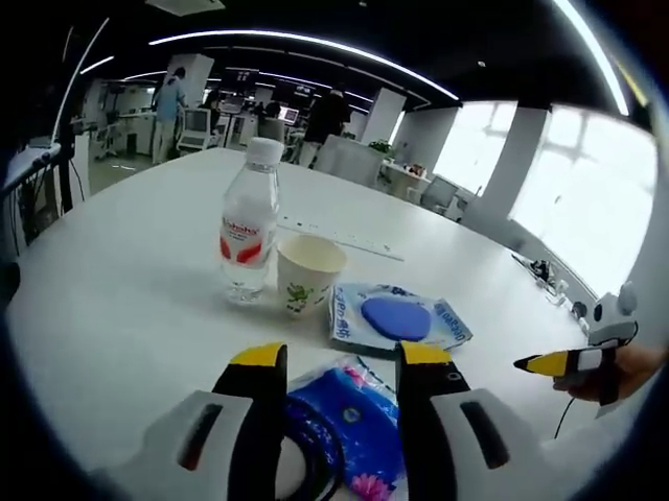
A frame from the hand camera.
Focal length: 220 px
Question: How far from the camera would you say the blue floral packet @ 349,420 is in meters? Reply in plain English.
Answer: Close to 0.138 meters.

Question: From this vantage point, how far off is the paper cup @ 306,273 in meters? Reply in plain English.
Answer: Somewhere near 0.201 meters.

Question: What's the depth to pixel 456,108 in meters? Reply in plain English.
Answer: About 3.475 meters.

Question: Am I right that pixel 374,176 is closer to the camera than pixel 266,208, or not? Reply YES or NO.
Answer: NO.

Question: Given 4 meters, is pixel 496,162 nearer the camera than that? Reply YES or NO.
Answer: YES.

